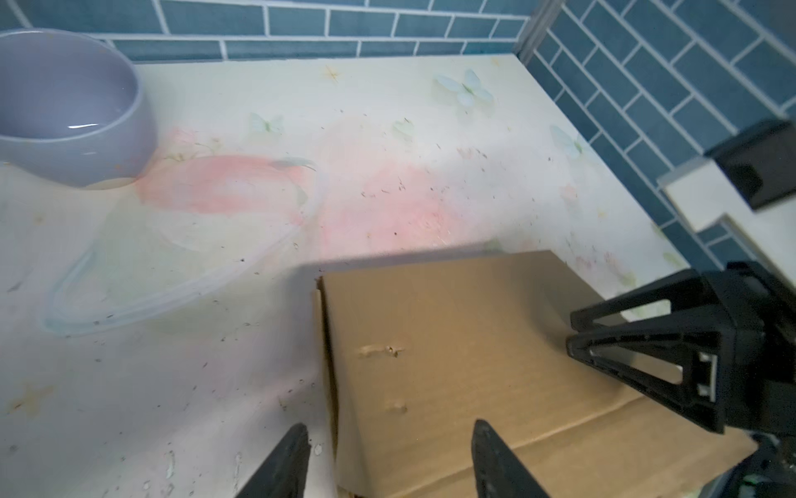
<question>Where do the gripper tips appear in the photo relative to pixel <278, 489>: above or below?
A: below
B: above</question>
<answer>B</answer>
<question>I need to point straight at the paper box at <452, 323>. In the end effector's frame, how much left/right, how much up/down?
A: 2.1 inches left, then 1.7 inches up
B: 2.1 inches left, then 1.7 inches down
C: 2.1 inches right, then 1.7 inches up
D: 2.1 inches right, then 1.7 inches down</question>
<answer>D</answer>
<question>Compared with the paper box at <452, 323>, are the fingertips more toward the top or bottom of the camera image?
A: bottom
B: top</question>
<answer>A</answer>
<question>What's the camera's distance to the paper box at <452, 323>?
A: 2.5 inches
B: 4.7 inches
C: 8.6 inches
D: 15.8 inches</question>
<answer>C</answer>
